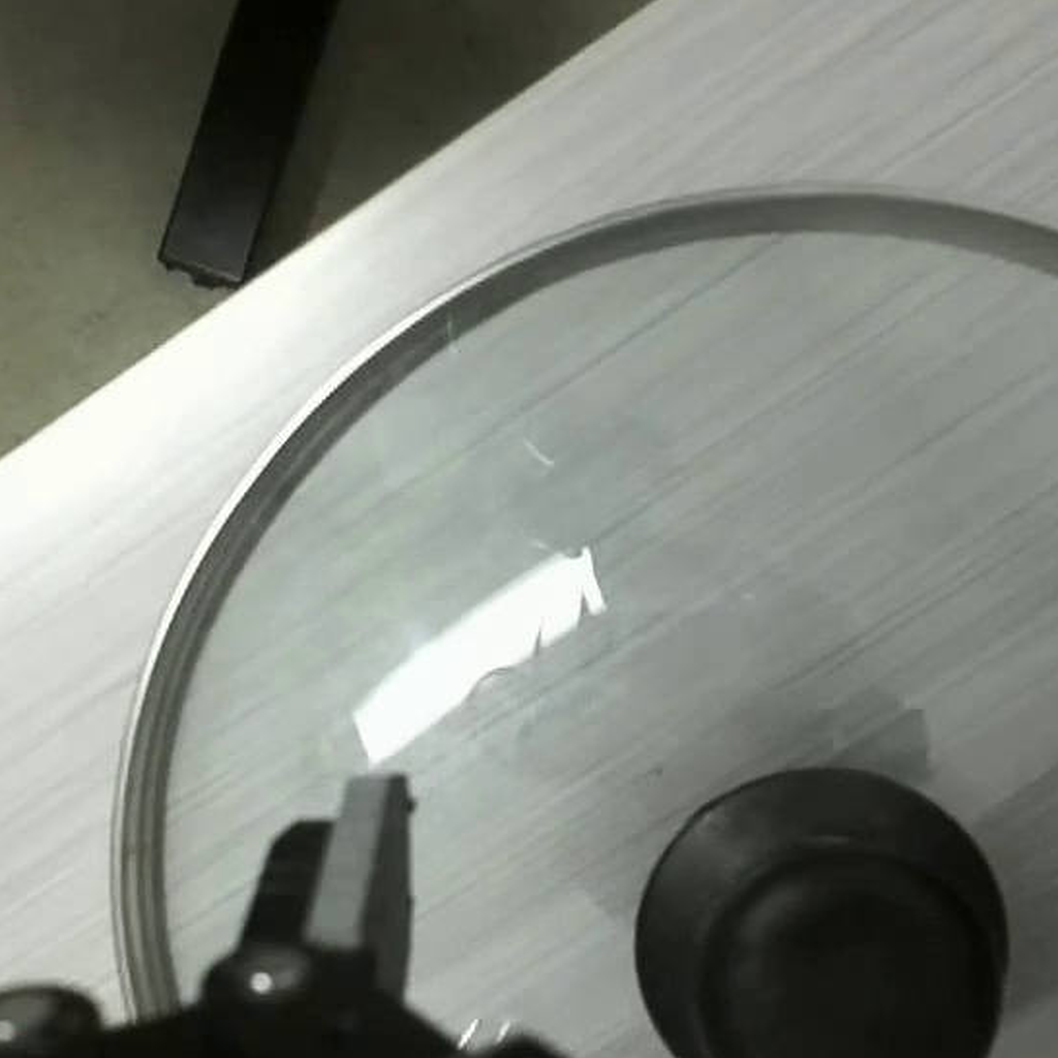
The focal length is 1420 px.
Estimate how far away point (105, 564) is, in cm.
26.2
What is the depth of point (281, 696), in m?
0.26
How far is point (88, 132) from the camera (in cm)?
113.1
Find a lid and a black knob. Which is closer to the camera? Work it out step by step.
Lid: pixel (828, 539), depth ≈ 25.6 cm
Black knob: pixel (820, 921), depth ≈ 21.1 cm
Depths: 21.1 < 25.6
Answer: black knob
